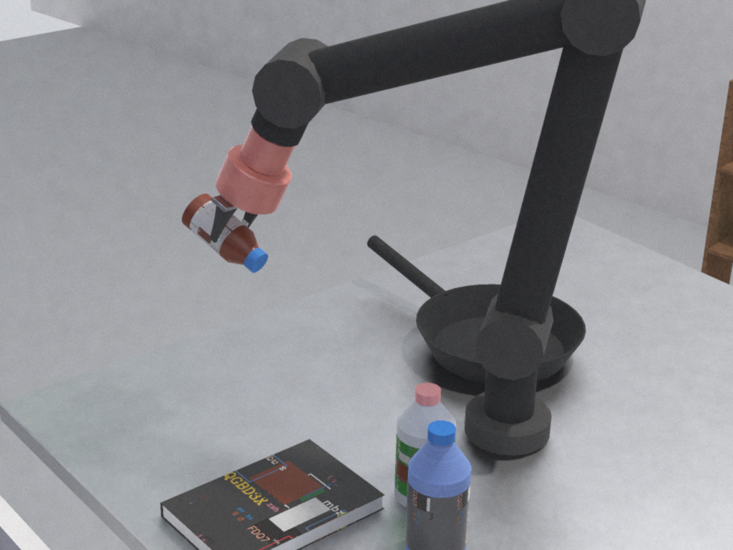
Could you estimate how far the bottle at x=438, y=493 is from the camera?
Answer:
1.41 meters
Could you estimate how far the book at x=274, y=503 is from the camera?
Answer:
1.53 meters
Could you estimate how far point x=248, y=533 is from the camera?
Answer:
1.48 meters
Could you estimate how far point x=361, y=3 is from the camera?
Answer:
4.99 meters
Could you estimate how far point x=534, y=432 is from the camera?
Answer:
1.65 meters
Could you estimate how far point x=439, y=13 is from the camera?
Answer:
4.75 meters
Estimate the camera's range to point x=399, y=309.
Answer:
2.00 meters
